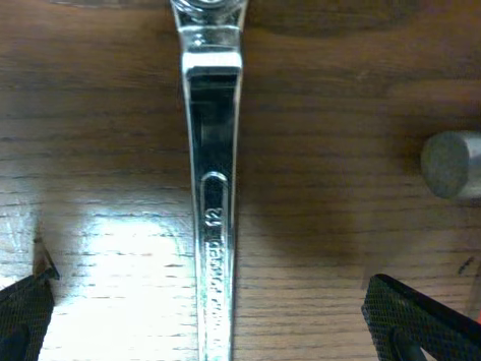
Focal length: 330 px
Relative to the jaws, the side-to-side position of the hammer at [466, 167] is 6 cm right.
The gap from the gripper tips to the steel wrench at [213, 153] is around 5 cm.
